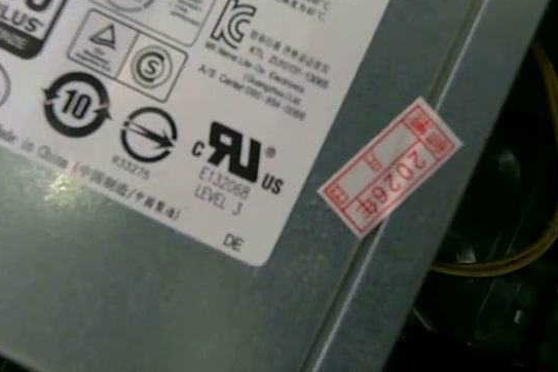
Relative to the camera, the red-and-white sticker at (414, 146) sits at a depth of 4.3cm.
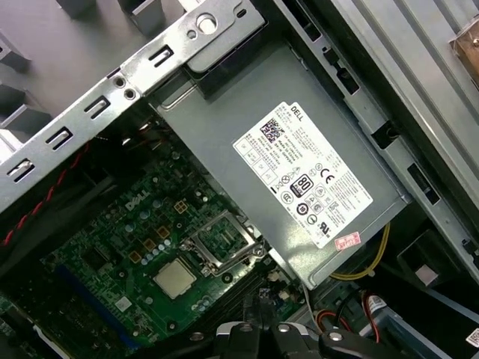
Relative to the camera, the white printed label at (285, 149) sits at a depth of 16.3cm.
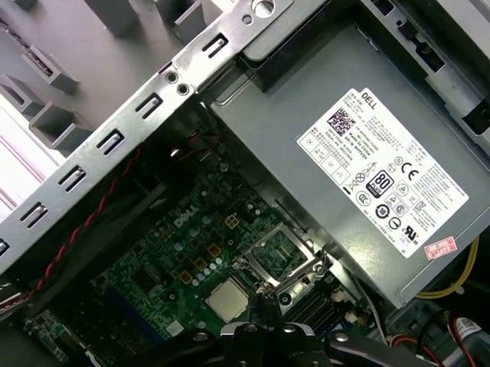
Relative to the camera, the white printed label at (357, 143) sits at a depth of 14.3cm.
